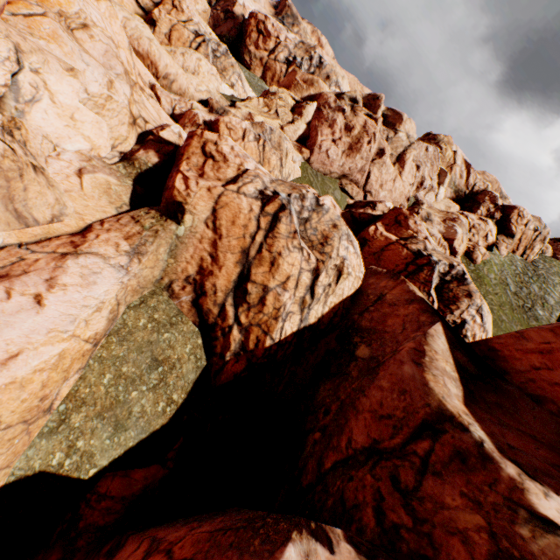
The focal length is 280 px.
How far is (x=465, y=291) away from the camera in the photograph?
18344 mm

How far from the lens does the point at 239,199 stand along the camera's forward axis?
12.8 meters

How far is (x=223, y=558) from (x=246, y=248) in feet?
32.6

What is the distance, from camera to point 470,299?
710 inches

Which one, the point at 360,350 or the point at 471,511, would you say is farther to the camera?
the point at 360,350

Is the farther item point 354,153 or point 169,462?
point 354,153

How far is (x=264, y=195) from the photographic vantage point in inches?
517

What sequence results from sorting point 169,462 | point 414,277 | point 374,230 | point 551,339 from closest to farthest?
point 169,462 < point 551,339 < point 414,277 < point 374,230

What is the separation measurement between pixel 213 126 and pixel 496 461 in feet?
69.2

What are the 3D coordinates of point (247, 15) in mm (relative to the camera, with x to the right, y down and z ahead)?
(-8547, -68949, 72938)

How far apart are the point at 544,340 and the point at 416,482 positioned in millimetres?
12208

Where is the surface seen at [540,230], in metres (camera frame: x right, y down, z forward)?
(37.45, -7.11, 40.28)

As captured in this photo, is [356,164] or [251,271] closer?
[251,271]

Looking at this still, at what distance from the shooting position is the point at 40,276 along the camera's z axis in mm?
8633

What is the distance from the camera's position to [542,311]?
35062 millimetres

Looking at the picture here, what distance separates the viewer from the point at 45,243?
386 inches

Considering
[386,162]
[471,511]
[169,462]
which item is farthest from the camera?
[386,162]

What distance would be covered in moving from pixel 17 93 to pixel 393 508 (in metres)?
17.7

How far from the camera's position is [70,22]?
40.4ft

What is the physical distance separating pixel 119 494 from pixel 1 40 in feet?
48.8

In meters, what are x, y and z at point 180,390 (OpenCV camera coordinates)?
(-3.90, 4.34, 10.98)

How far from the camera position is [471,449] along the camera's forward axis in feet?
25.8

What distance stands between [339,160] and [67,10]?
1895 cm
